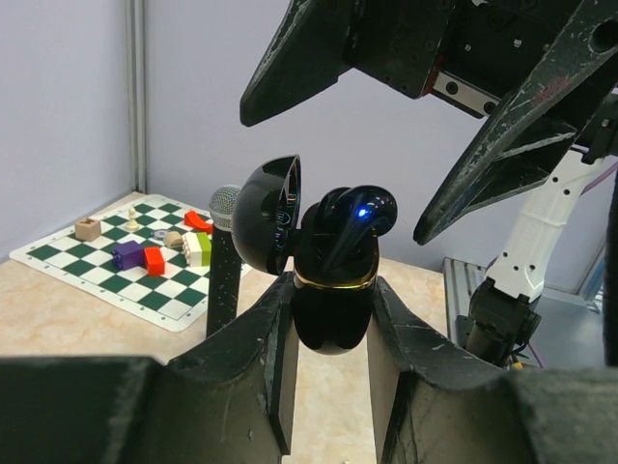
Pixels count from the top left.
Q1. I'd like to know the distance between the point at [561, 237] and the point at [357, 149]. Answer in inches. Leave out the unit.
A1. 17.8

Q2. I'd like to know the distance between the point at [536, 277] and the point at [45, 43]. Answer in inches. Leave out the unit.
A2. 31.9

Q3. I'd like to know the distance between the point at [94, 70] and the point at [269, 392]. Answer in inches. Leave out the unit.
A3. 34.5

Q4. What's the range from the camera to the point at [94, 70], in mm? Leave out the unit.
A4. 792

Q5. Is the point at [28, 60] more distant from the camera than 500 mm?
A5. Yes.

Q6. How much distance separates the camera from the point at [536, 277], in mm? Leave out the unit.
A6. 511

